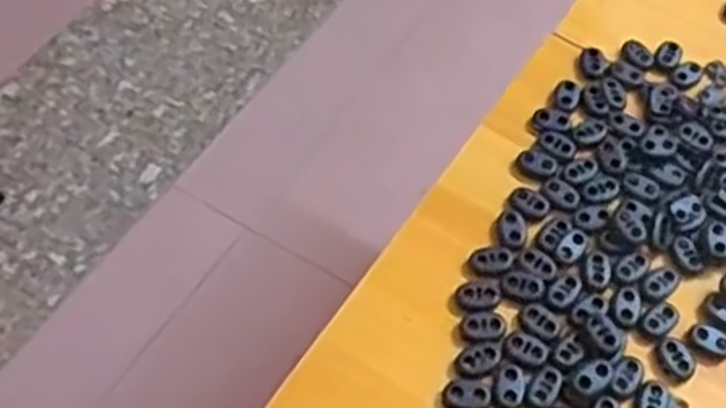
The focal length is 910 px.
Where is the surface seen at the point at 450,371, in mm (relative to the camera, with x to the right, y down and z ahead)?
(40, 76, 421)

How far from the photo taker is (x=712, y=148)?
471mm

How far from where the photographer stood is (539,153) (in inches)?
18.83

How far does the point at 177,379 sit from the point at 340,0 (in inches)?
20.32

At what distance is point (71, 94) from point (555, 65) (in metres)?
0.760

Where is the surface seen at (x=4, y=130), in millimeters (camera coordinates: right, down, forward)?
(-388, -84, 1099)

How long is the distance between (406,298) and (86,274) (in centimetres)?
62.7

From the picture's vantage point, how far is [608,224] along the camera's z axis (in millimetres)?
452

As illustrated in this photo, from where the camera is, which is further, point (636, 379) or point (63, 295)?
point (63, 295)

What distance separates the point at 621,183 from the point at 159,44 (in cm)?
82.3

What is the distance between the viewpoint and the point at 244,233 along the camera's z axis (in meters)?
1.028

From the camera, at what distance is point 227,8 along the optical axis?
1190mm

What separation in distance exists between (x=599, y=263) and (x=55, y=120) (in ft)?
2.691

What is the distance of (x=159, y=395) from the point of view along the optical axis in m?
0.959

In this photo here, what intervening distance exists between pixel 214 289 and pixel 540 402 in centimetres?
64.0

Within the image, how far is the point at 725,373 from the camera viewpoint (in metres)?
0.413

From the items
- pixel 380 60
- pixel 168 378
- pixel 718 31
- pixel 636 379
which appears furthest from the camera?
pixel 380 60

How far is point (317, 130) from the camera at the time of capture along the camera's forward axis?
42.43 inches

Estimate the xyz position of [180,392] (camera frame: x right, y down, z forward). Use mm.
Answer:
(-175, 185, 967)

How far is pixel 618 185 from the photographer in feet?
1.524

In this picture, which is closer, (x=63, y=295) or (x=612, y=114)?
(x=612, y=114)

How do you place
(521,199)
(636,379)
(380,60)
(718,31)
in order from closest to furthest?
(636,379), (521,199), (718,31), (380,60)

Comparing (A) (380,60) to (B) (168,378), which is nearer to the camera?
(B) (168,378)
